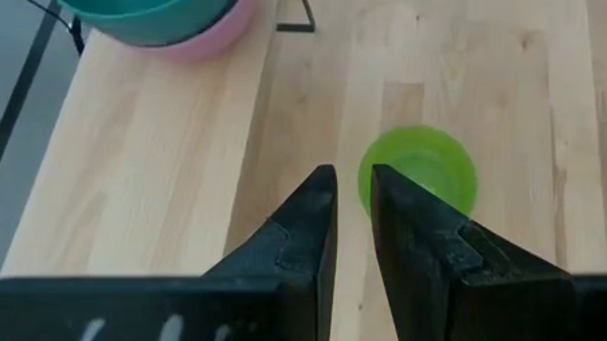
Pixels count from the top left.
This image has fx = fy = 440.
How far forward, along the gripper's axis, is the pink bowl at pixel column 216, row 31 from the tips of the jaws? It's 10.3 in.
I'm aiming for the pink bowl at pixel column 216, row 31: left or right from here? Easy: left.
